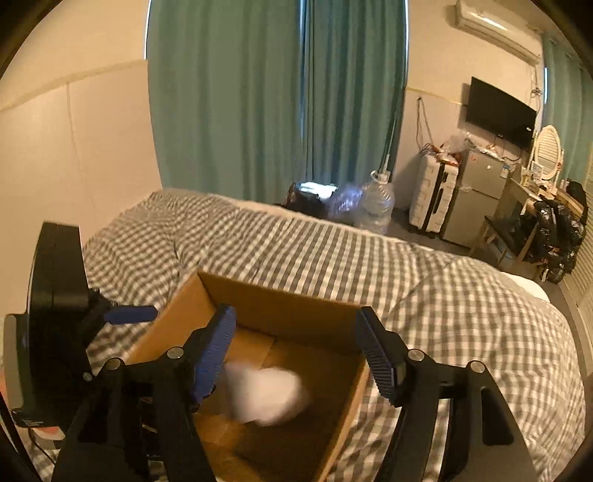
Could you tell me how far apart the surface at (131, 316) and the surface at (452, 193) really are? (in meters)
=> roughly 1.900 m
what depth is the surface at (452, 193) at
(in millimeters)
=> roughly 1411 mm
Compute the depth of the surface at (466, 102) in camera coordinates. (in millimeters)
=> roughly 1214 mm
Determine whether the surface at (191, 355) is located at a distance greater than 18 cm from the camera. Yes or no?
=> no
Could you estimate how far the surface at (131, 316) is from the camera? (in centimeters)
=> roughly 19.9 cm
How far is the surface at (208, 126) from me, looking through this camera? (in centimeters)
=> roughly 105.1 cm
